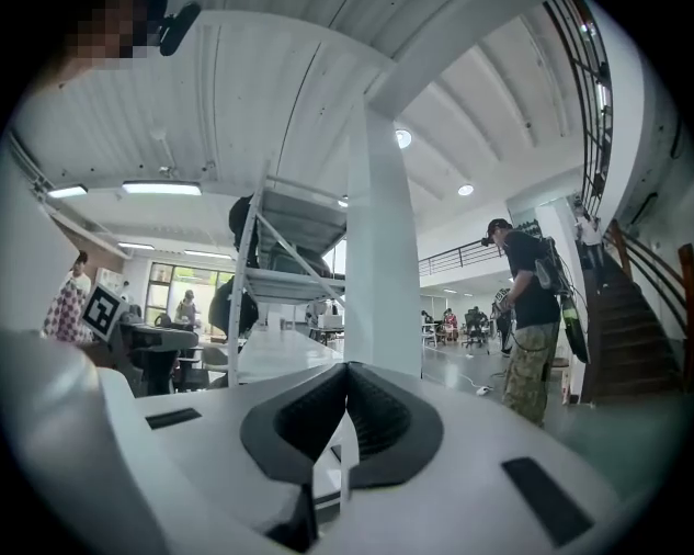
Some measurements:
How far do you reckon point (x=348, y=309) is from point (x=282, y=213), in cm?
68.5 centimetres
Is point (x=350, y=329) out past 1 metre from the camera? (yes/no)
No
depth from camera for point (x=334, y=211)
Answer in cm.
90.3 centimetres
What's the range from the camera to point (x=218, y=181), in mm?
1606 millimetres
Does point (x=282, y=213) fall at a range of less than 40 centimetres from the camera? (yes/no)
No
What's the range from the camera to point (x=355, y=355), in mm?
586 millimetres
